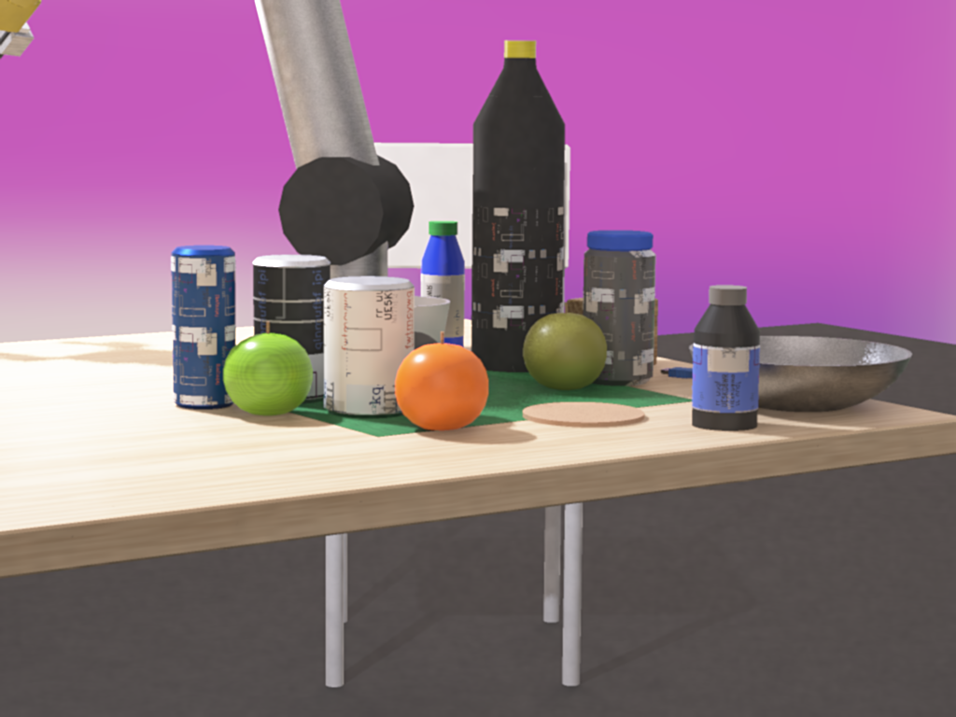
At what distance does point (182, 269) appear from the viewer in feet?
5.507

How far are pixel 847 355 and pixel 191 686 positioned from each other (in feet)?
5.596

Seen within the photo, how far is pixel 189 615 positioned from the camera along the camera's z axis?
3656 millimetres

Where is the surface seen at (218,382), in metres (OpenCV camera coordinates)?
(-0.216, 0.020, 1.692)

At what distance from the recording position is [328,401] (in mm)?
1673

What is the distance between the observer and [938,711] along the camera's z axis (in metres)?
3.144

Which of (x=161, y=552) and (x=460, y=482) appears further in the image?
(x=460, y=482)

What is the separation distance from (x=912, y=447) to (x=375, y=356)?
1.459 ft

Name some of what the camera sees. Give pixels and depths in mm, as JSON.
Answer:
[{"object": "can", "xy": [202, 324], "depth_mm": 1681}]

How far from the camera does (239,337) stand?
7.078 feet

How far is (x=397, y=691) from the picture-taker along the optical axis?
3.221 m

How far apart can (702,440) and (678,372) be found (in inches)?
12.77

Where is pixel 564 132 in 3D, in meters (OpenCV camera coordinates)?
(0.082, -0.214, 1.924)

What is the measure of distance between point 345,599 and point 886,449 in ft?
6.833

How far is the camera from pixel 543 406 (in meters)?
1.703

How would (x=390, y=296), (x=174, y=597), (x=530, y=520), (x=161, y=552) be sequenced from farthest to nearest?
(x=530, y=520)
(x=174, y=597)
(x=390, y=296)
(x=161, y=552)

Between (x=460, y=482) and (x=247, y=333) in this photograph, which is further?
(x=247, y=333)

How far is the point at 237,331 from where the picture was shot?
7.229 feet
